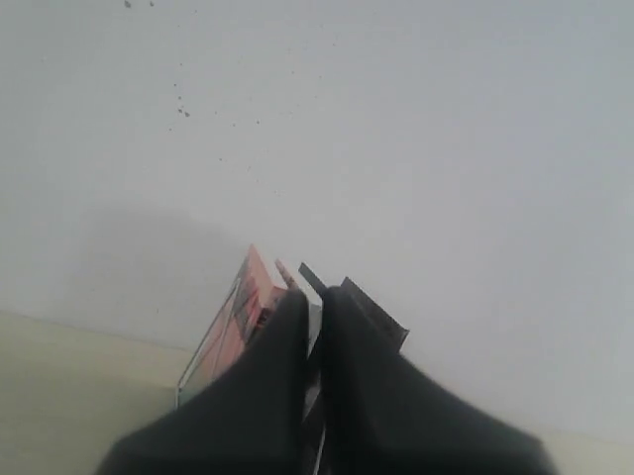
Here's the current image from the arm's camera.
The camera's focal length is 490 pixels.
Question: What's the camera's distance to pixel (116, 151)? Roughly is fine.
Answer: 24 in

Question: Where along the depth axis is pixel (187, 85), counting from the camera? Roughly is fine.
Answer: 24 in

Question: checking depth order, pixel (291, 200) or pixel (625, 163) nearer the camera?
Answer: pixel (291, 200)

Question: Which of these two is further from the camera: pixel (573, 188), pixel (333, 367)?
Answer: pixel (573, 188)

Question: Determine whether pixel (597, 15) is positioned at a distance of less than 50 in from the camera. Answer yes or no.
Answer: yes

